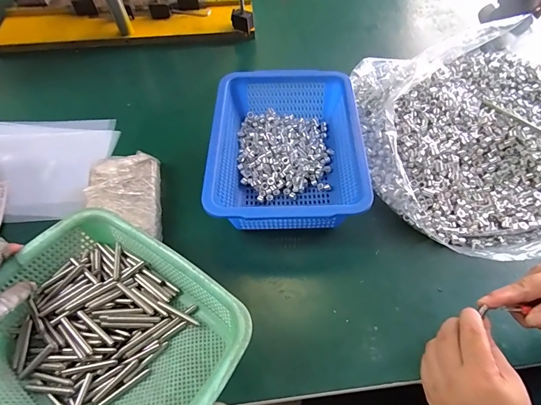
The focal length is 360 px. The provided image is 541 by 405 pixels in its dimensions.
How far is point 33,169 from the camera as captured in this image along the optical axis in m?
0.67

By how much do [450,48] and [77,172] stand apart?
73.1cm

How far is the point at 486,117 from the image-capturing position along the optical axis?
23.92 inches

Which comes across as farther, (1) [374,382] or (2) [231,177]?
(2) [231,177]

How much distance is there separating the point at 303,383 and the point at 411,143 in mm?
408

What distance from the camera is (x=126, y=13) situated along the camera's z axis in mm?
884

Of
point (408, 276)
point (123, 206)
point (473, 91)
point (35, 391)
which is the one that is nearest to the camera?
point (35, 391)

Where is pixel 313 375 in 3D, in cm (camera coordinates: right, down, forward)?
(5.5, 21.9, 44.7)

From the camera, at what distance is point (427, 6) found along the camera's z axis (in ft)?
3.14

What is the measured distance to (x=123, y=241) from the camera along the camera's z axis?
0.50 m

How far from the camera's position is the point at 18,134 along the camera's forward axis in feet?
2.36

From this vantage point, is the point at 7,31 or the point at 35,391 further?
the point at 7,31

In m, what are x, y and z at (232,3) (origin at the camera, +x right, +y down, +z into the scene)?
(-0.098, -0.518, 0.933)

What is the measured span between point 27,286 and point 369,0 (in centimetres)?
101.9

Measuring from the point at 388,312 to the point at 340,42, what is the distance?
69.3 centimetres

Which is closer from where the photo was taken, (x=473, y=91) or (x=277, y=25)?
(x=473, y=91)

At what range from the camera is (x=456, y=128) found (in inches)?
23.75

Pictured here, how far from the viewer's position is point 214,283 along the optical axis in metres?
0.40

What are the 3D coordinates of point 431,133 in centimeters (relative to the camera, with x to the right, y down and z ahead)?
(28.0, -11.9, 59.9)

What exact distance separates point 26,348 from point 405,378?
46.0cm

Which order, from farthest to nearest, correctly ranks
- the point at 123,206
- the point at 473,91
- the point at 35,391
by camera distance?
the point at 473,91 > the point at 123,206 > the point at 35,391

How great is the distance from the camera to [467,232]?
54.1 cm

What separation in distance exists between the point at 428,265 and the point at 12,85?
3.247ft
